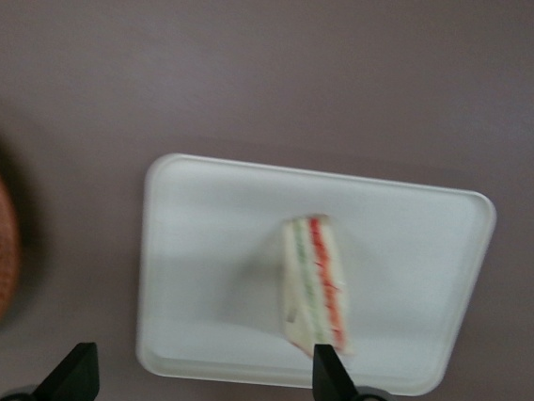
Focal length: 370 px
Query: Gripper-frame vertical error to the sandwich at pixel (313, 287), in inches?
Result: 1.2 down
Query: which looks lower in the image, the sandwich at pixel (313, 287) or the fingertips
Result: the fingertips
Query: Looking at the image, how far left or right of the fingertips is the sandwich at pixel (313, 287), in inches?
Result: 3.4 right
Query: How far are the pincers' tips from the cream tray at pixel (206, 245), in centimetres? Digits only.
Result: 24.6
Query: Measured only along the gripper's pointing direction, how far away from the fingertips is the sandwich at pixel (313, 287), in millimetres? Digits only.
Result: 178
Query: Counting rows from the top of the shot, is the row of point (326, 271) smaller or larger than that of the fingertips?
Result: smaller
